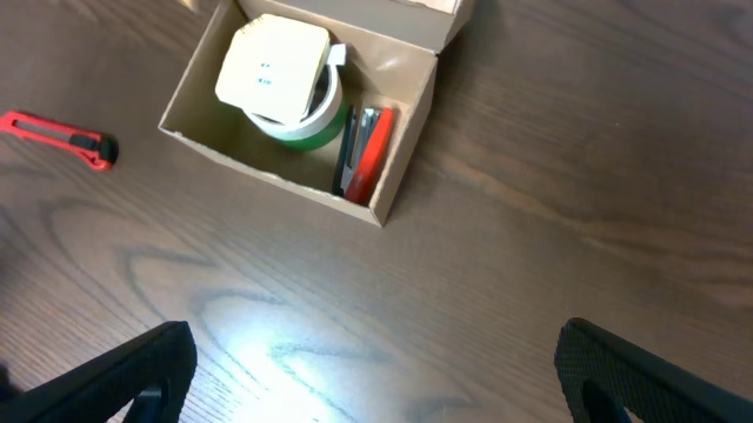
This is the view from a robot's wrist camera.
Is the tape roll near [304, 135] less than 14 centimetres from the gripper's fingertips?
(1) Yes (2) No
2
